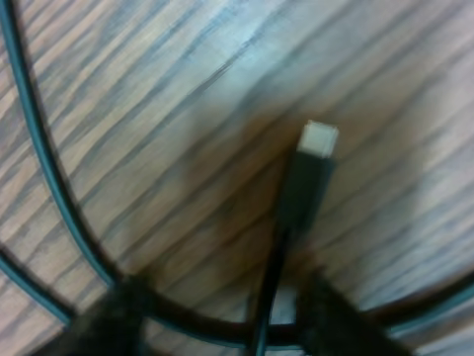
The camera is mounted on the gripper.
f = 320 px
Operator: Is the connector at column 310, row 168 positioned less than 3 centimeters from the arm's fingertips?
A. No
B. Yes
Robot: A
